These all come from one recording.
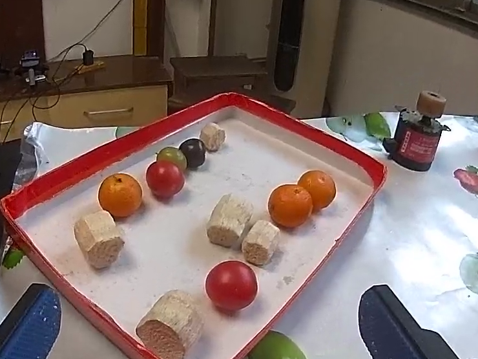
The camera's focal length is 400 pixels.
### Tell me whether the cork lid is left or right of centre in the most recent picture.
Right

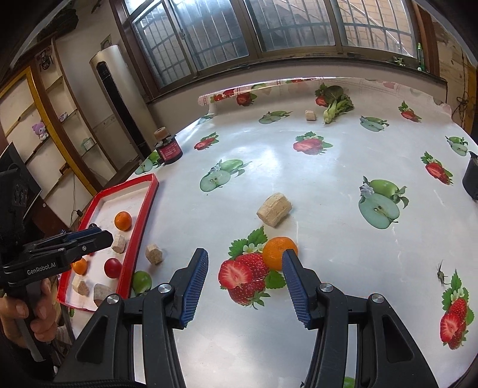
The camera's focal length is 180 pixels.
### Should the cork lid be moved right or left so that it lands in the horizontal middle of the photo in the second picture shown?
Right

